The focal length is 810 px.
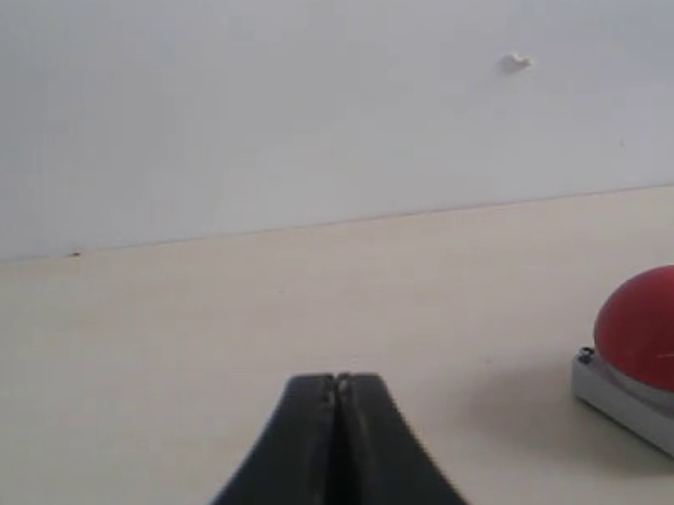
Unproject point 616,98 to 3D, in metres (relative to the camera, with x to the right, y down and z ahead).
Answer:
(0.227, -0.125, 0.661)

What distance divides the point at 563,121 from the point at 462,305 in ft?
0.66

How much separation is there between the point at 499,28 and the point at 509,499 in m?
0.37

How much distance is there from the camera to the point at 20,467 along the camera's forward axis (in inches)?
18.43

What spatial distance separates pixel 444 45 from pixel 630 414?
1.071 feet

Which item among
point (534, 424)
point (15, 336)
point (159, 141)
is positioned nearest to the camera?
point (534, 424)

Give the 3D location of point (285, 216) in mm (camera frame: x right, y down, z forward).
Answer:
(-45, -32, 706)

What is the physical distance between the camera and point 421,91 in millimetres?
652

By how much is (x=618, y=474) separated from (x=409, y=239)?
29.8cm

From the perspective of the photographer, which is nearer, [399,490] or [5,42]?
[399,490]

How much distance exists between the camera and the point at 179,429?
483 mm

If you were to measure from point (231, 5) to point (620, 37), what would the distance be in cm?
30.3

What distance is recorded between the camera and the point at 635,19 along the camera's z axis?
2.060ft

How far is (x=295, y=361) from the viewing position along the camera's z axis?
0.53 m

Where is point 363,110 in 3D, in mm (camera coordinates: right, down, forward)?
(22, -116, 659)

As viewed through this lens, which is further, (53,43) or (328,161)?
(328,161)

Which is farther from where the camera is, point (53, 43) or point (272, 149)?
point (272, 149)

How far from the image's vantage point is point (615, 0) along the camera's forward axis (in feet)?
2.03

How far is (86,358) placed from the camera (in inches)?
22.15

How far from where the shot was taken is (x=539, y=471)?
418 mm

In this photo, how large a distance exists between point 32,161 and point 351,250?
0.27 m

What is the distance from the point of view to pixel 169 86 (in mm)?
642

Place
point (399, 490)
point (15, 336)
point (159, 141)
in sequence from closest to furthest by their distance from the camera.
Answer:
point (399, 490) → point (15, 336) → point (159, 141)
